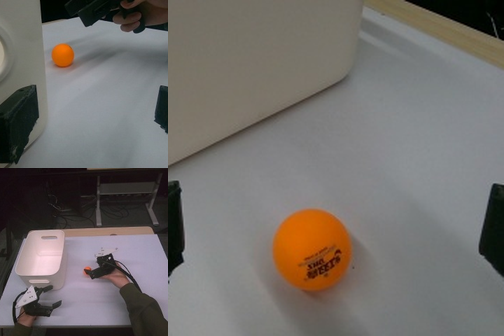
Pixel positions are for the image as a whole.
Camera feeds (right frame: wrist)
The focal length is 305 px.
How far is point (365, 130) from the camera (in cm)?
23.7
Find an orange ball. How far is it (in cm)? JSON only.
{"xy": [310, 248], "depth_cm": 13.8}
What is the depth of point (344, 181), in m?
0.207
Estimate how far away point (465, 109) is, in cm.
25.0
